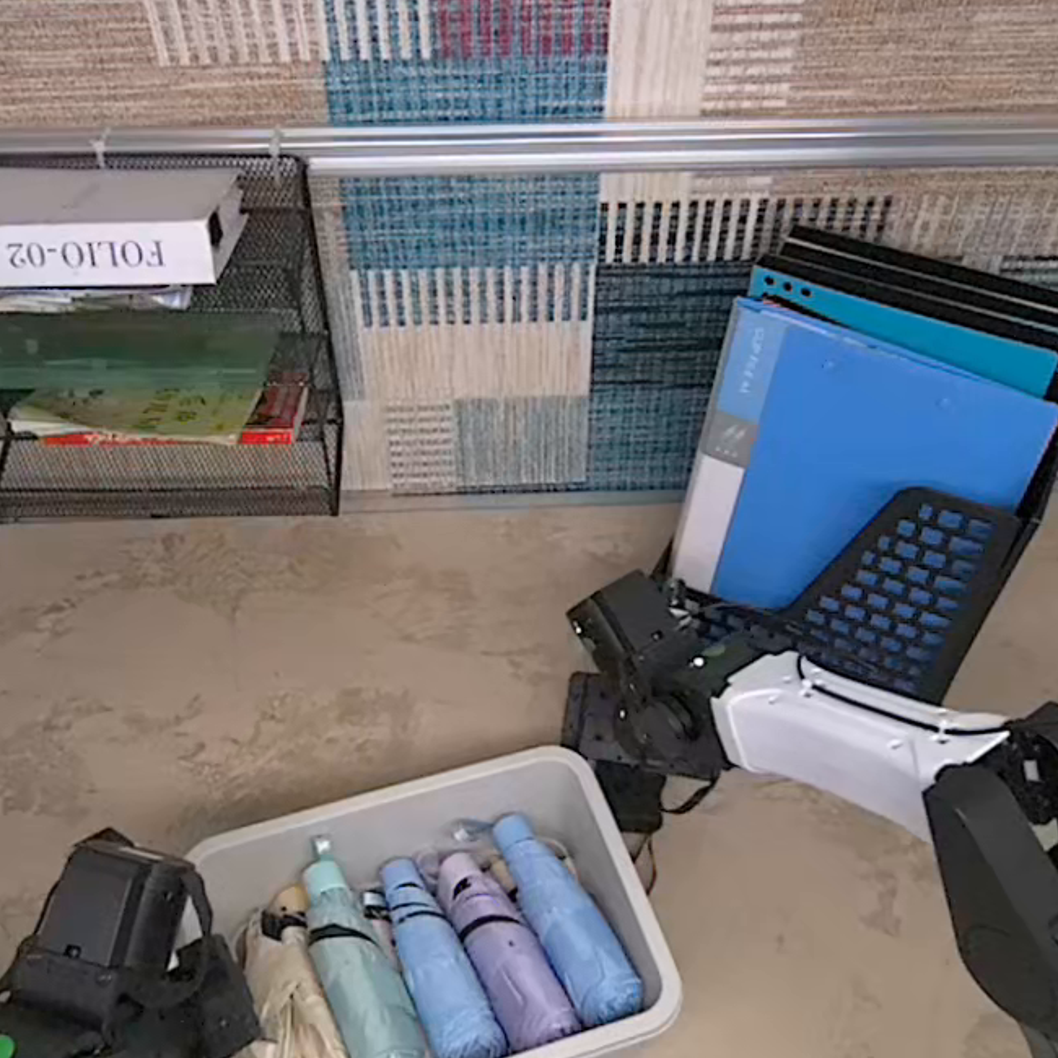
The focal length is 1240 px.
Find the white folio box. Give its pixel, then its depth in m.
(2, 244), 0.801 m
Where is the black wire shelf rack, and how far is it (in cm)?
(218, 396), 104.3 cm
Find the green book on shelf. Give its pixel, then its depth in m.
(51, 368), 0.950 m
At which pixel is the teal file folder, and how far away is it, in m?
(765, 282), 0.960 m
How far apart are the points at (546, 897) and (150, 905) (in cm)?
31.6
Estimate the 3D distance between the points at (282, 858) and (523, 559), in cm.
43.9
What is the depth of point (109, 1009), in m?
0.573
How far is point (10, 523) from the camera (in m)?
1.245
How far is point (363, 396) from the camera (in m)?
1.171
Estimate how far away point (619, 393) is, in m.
1.185
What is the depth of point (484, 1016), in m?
0.806
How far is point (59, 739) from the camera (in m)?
1.061
